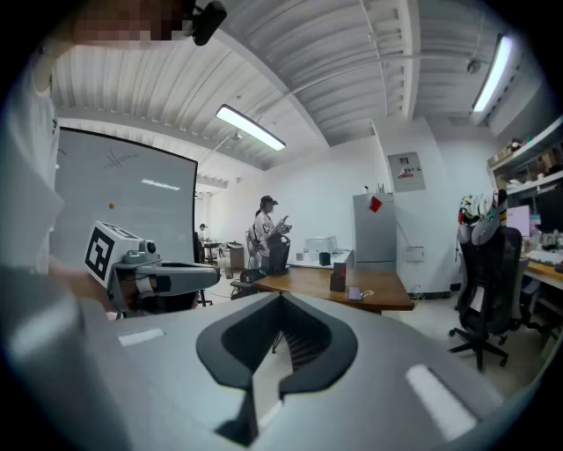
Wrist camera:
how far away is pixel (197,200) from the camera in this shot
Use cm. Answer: 452
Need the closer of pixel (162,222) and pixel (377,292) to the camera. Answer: pixel (377,292)
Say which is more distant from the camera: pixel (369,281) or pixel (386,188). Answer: pixel (386,188)
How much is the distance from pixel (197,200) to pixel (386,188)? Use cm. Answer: 563
